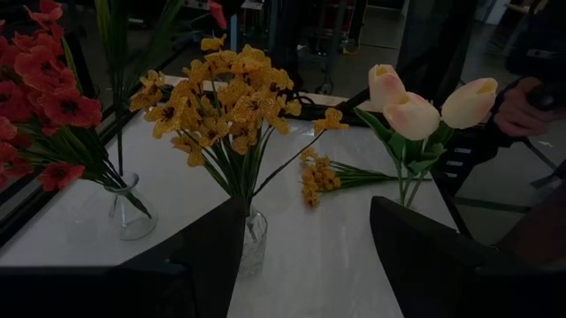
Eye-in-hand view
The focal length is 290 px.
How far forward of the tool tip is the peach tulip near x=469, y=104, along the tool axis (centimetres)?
12.7
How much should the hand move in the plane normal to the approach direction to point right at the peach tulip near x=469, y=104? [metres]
right by 0.133; up by 0.021
